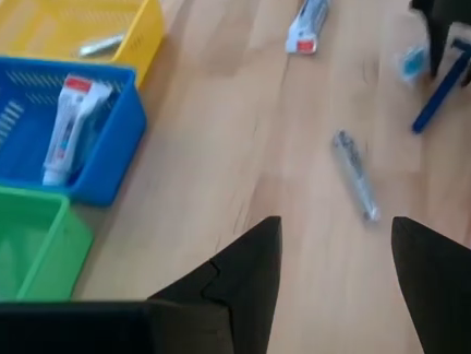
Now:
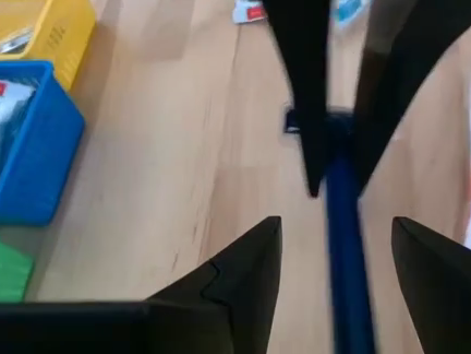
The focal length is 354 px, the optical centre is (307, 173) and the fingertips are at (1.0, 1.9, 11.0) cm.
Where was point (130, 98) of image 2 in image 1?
[188, 106]
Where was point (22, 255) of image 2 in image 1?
[87, 230]
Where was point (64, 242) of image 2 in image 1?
[120, 223]
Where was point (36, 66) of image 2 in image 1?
[123, 71]
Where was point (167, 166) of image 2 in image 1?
[215, 168]
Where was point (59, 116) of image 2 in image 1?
[131, 115]
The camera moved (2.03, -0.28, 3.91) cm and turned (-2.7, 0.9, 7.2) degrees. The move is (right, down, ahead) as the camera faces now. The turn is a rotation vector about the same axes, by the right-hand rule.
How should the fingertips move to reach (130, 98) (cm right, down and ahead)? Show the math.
Same point in image 1: (188, 106)
Lens distortion: small
Corrected for the turn = (188, 106) rotated by (2.7, -0.9, -7.2) degrees = (172, 104)
Disparity in x = 172 - 130 = 42 px
Pixels from centre = 172 - 307 = -135 px
Depth = (focal length · move right - pixels from centre · move ahead) / disparity = (354 · 2.03 - (-135) · 3.91) / 42 = (718.62 - (-527.85)) / 42 = 1246.47 / 42 = 29.7 cm
Right of the camera = (x - centre x) · depth / focal length = (130 - 307) · 29.7 / 354 = -14.8 cm
Down from the camera = (y - centre y) · depth / focal length = (98 - 173) · 29.7 / 354 = -6.3 cm
From the fingertips = (right, down, depth) - fingertips = (-14.8, -6.3, 29.7) - (1.0, 1.9, 11.0) = (-15.8, -8.2, 18.7) cm
Between the fingers? no
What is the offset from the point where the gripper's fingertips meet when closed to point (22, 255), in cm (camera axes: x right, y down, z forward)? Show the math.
Same point in image 1: (87, 230)
Lens distortion: small
Corrected for the turn = (87, 230) rotated by (2.7, -0.9, -7.2) degrees = (89, 241)
Disparity in x = 89 - 22 = 67 px
Pixels from centre = 89 - 307 = -218 px
Depth = (focal length · move right - pixels from centre · move ahead) / disparity = (354 · 2.03 - (-218) · 3.91) / 67 = (718.62 - (-852.38)) / 67 = 1571 / 67 = 23.4 cm
Right of the camera ≈ -19.1 cm
Down from the camera ≈ 5.5 cm
From the fingertips = (right, down, depth) - fingertips = (-19.1, 5.5, 23.4) - (1.0, 1.9, 11.0) = (-20.1, 3.6, 12.4) cm
Between the fingers? no
